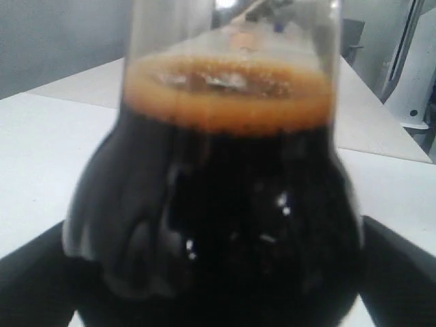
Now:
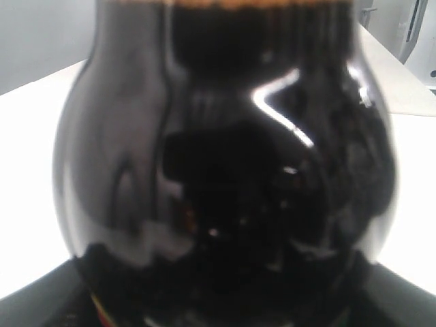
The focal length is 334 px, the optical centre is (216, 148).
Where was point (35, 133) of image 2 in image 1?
[21, 147]
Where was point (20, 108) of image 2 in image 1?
[9, 120]
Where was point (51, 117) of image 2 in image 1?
[39, 131]
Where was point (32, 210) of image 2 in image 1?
[13, 228]
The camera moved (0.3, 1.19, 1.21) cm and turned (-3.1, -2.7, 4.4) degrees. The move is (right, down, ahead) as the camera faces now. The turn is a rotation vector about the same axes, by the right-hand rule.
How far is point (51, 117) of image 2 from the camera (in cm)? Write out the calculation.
Match in image 1: (39, 131)
Lens distortion: small
With the camera's turn undone = (39, 131) rotated by (3.1, 2.7, -4.4) degrees = (57, 126)
Disparity in y = 126 - 117 = 9 px, too small to triangulate
Estimated depth ≈ 46.3 cm
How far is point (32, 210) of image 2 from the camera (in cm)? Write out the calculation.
Match in image 1: (13, 228)
Lens distortion: small
With the camera's turn undone = (13, 228) rotated by (3.1, 2.7, -4.4) degrees = (42, 221)
Disparity in y = 221 - 210 = 11 px
Pixels from centre = 221 - 148 = 73 px
Depth = (focal length * move down - pixels from centre * move ahead) / disparity = (334 * 1.19 - 73 * 1.21) / 11 = (397.46 - 88.33) / 11 = 309.13 / 11 = 28.1 cm
